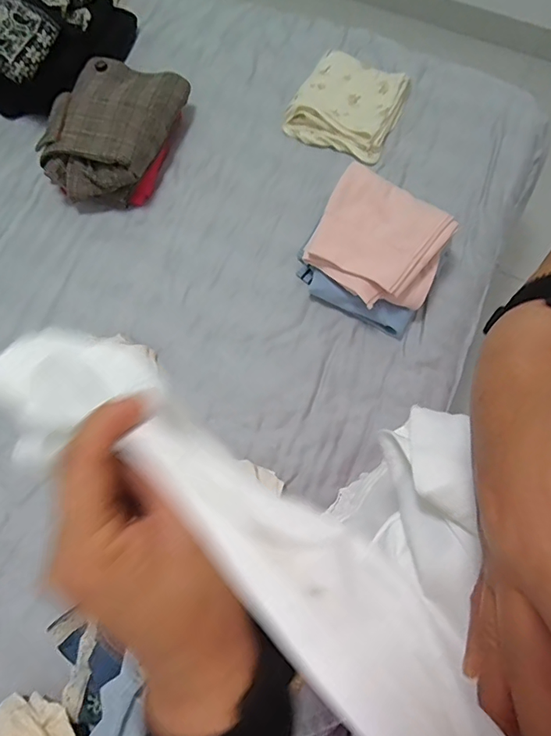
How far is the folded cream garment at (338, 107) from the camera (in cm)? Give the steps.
Edges: (297, 90), (395, 124)
Real size ≈ 20.4 cm
Apparent size = √((395 - 297)² + (124 - 90)²) = 104 px
Focal length ≈ 480 px
Distance from the camera = focal length · real size / apparent size = 480 · 20.4 / 104 = 94.2 cm
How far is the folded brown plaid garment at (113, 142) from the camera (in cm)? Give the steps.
Edges: (124, 63), (73, 202)
Real size ≈ 27.4 cm
Apparent size = √((124 - 73)² + (202 - 63)²) = 148 px
Distance from the camera = focal length · real size / apparent size = 480 · 27.4 / 148 = 88.9 cm
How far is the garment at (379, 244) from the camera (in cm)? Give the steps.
Edges: (323, 212), (435, 276)
Real size ≈ 20.8 cm
Apparent size = √((435 - 323)² + (276 - 212)²) = 129 px
Distance from the camera = focal length · real size / apparent size = 480 · 20.8 / 129 = 77.4 cm
